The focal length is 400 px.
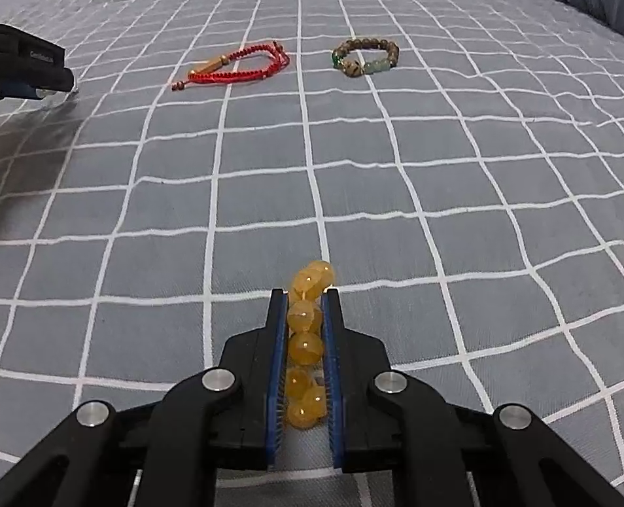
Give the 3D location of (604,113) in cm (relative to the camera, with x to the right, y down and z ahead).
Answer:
(23.5, -10.3, 24.4)

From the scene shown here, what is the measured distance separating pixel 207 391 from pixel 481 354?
0.360ft

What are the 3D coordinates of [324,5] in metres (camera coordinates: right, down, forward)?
(0.015, -0.281, 0.397)

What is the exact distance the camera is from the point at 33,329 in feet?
0.472

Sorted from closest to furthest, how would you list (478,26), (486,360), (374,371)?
(374,371) < (486,360) < (478,26)

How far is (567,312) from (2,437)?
0.240 metres

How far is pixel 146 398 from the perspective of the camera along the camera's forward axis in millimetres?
129

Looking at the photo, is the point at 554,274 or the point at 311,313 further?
the point at 554,274

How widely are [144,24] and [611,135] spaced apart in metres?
0.477

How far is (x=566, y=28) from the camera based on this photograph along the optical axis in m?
0.378

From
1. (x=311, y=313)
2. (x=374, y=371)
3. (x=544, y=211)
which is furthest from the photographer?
(x=544, y=211)

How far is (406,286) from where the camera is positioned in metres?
0.163

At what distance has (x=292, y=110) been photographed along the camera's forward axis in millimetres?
235

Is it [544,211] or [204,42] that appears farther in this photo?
[204,42]

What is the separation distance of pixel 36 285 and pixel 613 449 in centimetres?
25.3

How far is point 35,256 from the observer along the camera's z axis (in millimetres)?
169

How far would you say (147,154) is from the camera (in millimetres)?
213

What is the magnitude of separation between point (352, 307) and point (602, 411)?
4.38 inches

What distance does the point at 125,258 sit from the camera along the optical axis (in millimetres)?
169

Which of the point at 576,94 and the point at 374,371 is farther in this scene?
the point at 576,94

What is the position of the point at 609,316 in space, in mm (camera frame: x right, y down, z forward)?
(133, 33, 144)

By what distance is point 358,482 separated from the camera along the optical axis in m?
0.112

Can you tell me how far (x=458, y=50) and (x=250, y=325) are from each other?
0.300 metres
